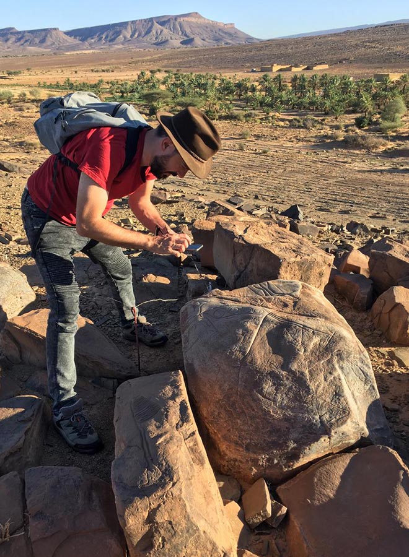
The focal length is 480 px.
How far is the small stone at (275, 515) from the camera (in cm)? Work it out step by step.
Opposite edges: (279, 502), (273, 528)
Physical size ≈ 12.7 cm
Size in the image = sqrt((279 - 273)^2 + (528 - 502)^2) = 27 px
Depth = focal length * physical size / size in the image = 480 * 12.7 / 27 = 225.8 cm
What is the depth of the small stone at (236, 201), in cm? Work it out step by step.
Opposite edges: (226, 201), (244, 201)
Physical size ≈ 28.0 cm
Size in the image = 244 - 226 = 18 px
Depth = focal length * physical size / size in the image = 480 * 28.0 / 18 = 746.7 cm
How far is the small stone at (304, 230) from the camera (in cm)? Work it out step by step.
Opposite edges: (289, 226), (319, 231)
Physical size ≈ 40.2 cm
Size in the image = sqrt((319 - 289)^2 + (231 - 226)^2) = 30 px
Depth = focal length * physical size / size in the image = 480 * 40.2 / 30 = 643.2 cm
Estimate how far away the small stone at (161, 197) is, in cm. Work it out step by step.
Opposite edges: (150, 197), (169, 197)
Physical size ≈ 32.1 cm
Size in the image = 169 - 150 = 19 px
Depth = focal length * physical size / size in the image = 480 * 32.1 / 19 = 810.9 cm
